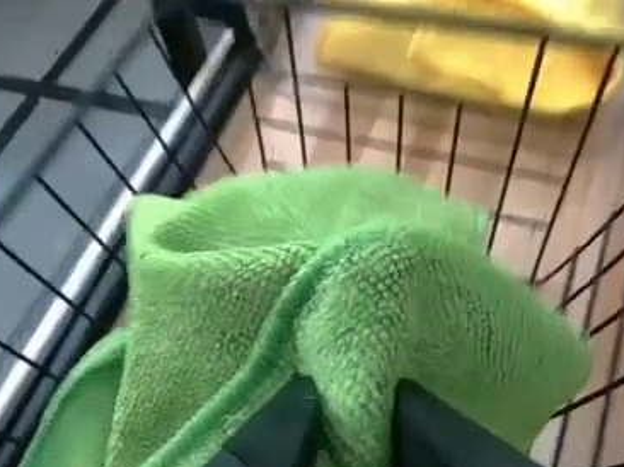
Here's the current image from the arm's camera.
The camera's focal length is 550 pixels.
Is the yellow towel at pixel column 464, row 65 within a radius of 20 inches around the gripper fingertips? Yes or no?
yes
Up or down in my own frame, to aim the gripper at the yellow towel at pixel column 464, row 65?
The gripper should go up.
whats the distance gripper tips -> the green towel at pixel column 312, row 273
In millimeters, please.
Distance is 29 millimeters.
